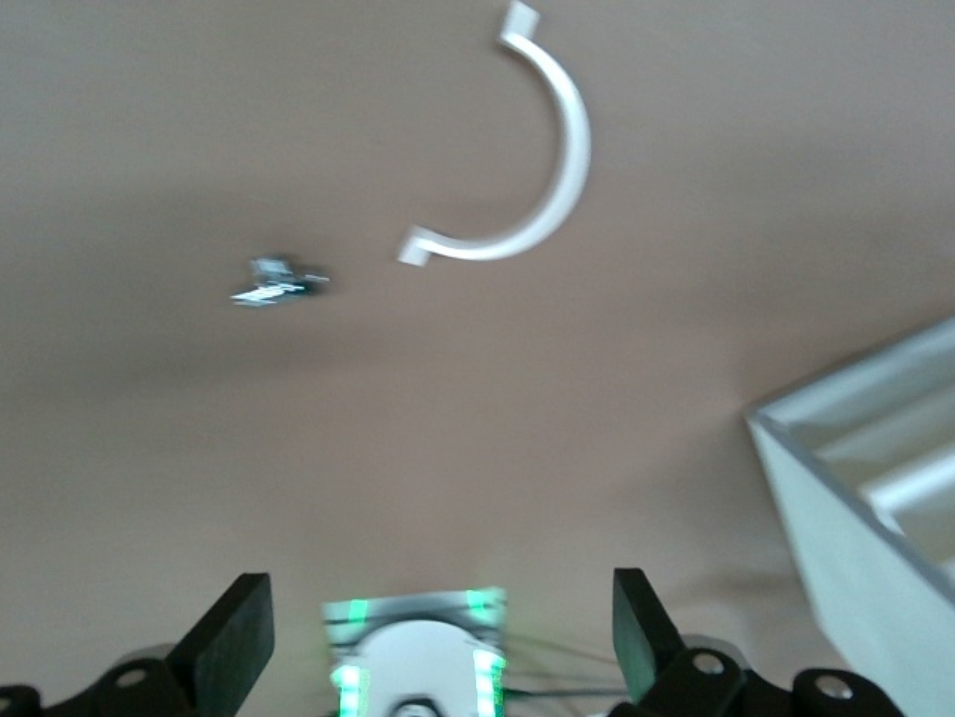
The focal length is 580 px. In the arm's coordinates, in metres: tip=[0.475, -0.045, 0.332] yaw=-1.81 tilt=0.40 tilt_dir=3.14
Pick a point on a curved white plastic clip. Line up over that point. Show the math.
Curved white plastic clip: at (423, 242)
Where the gripper would land: (426, 254)
Gap right in the image ≈ -0.002 m
Gap up in the image ≈ 0.012 m
Image right, in the arm's axes = (cos(yaw), sin(yaw)) = (cos(-1.81), sin(-1.81)) = (-0.237, -0.972)
Image up, in the arm's axes = (-sin(yaw), cos(yaw)) = (0.972, -0.237)
Move = gap right * image right + gap up * image up = -0.002 * (-0.237, -0.972) + 0.012 * (0.972, -0.237) = (0.012, -0.001) m
Target = tip + move = (0.475, -0.045) + (0.012, -0.001) = (0.487, -0.046) m
Distance to move = sqrt(0.012^2 + (-0.001)^2) = 0.012 m
Lined up to begin with (within 0.02 m)? 0.012 < 0.02, so yes
